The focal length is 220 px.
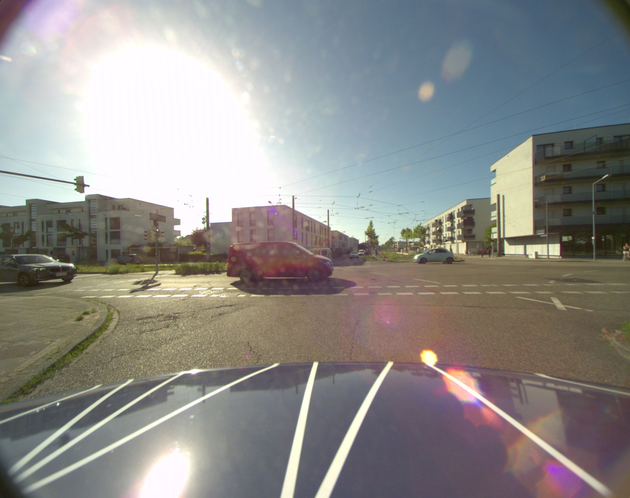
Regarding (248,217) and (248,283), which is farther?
(248,217)

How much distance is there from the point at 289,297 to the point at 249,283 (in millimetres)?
3383

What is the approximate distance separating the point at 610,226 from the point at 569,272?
87.0 feet

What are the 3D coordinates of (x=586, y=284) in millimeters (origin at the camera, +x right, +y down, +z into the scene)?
(9968, 1225, 8170)

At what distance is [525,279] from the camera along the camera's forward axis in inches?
377

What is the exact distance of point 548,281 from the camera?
8719 mm

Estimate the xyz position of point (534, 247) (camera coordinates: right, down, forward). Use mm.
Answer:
(31925, -643, 32414)

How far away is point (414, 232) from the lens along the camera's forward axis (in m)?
64.2

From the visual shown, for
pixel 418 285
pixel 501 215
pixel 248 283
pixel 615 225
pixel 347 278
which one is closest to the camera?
pixel 418 285

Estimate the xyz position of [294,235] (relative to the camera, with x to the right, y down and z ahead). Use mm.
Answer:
(-3326, -2496, 33937)

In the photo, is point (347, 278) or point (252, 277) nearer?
point (252, 277)

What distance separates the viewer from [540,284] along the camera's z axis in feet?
27.7

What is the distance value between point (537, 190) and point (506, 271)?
26.9 meters

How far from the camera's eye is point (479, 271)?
1236cm

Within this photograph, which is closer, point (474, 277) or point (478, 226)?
point (474, 277)

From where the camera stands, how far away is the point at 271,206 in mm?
36330

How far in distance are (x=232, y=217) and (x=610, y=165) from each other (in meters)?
51.7

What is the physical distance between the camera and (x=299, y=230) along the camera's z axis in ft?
138

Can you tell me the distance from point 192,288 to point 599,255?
42.8 metres

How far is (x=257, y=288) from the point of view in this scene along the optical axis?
9735 mm

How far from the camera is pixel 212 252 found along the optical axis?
3863 cm

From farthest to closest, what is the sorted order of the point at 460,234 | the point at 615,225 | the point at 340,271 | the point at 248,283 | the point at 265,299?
the point at 460,234, the point at 615,225, the point at 340,271, the point at 248,283, the point at 265,299

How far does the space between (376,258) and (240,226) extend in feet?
75.2
